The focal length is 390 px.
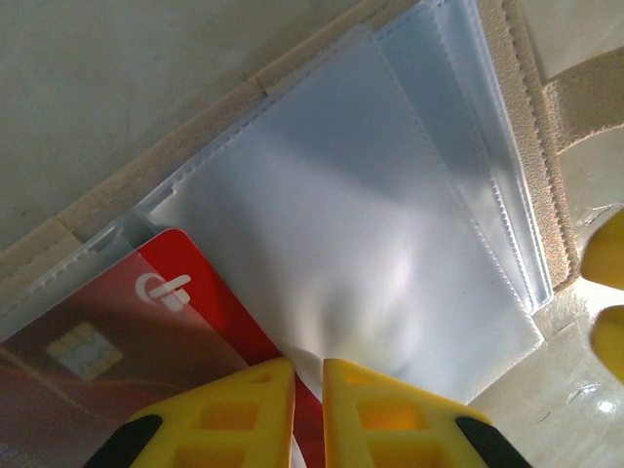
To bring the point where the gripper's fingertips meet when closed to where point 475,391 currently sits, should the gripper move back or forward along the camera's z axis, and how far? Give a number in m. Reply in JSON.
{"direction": "forward", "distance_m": 0.038}

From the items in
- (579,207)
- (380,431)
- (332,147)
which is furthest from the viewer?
(579,207)

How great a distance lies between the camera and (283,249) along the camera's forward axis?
8.8 centimetres

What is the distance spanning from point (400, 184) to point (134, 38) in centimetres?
6.4

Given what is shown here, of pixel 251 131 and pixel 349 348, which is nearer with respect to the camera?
pixel 251 131

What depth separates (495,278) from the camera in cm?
11.8

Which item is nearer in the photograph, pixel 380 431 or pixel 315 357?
pixel 380 431

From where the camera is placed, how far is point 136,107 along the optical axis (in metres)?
0.069

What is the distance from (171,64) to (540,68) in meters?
0.092

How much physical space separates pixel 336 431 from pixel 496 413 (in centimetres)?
10.9

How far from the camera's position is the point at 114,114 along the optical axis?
0.223ft

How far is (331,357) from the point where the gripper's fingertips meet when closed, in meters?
0.009

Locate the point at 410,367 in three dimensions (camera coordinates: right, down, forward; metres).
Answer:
(0.031, 0.038, 0.113)

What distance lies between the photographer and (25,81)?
0.204 feet

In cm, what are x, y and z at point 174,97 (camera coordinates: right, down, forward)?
(-2.4, -2.6, 7.1)

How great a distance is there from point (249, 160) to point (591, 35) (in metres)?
0.099

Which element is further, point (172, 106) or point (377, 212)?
point (377, 212)

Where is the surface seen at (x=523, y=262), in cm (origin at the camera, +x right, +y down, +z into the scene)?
(6.9, 0.8, 12.1)

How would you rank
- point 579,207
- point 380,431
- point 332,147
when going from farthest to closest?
point 579,207 > point 332,147 > point 380,431

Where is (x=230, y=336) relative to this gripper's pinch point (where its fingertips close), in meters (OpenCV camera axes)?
(-0.018, -0.011, -0.005)

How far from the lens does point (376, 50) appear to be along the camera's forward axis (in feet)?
0.273

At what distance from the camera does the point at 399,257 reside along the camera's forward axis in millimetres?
100

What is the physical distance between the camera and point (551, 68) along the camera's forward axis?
0.101 m

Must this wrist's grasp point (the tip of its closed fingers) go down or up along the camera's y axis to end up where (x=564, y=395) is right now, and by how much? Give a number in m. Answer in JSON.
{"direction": "down", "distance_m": 0.030}

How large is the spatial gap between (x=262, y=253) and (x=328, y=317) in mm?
25

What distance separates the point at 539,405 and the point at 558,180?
92 mm

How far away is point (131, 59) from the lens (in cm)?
6.6
